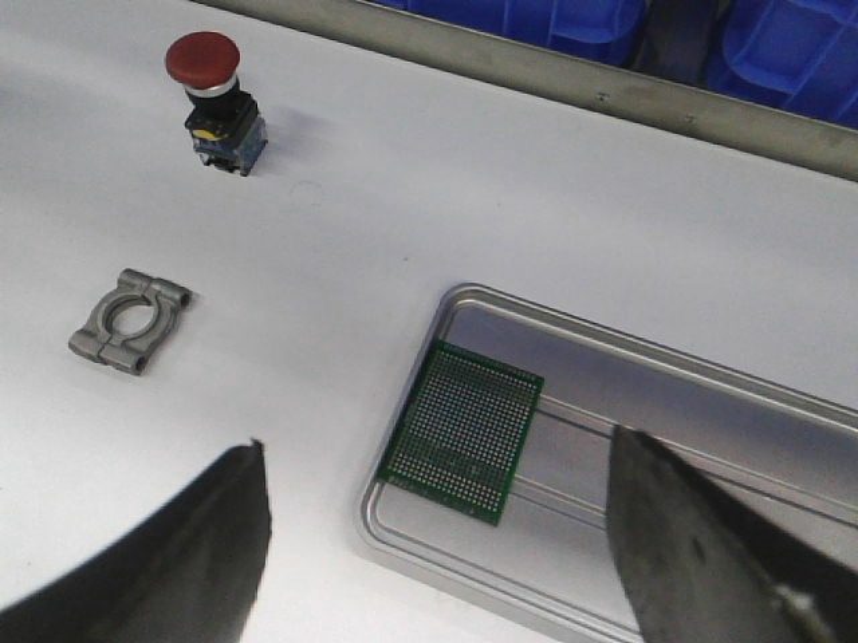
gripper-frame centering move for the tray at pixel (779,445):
right: 16.7 centimeters; down: 10.2 centimeters
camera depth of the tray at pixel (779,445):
31.7 centimeters
